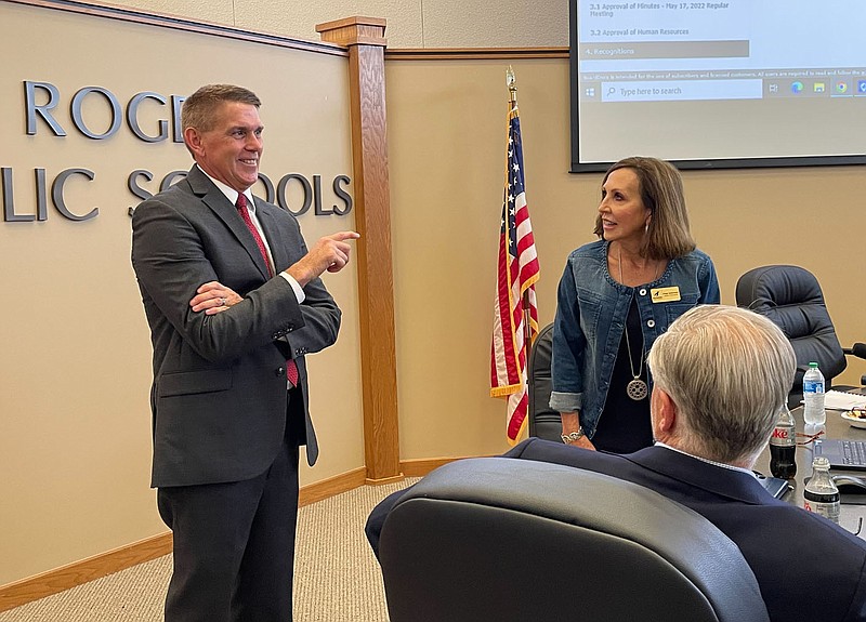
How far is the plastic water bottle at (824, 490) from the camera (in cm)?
180.7
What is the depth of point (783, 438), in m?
2.105
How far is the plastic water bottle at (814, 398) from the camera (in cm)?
255.8
